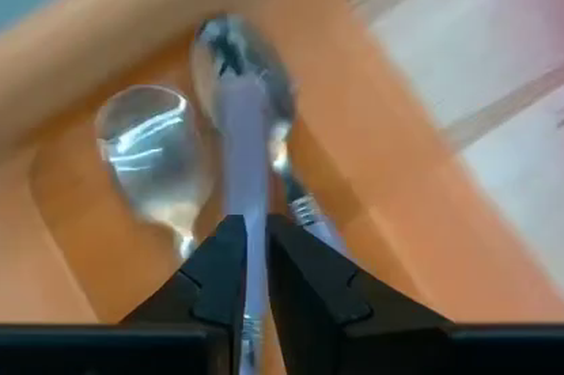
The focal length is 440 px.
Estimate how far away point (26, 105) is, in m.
0.141
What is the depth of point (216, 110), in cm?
14.3
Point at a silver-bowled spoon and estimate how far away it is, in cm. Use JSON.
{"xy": [151, 147], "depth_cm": 15.3}
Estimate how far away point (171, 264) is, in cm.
16.4
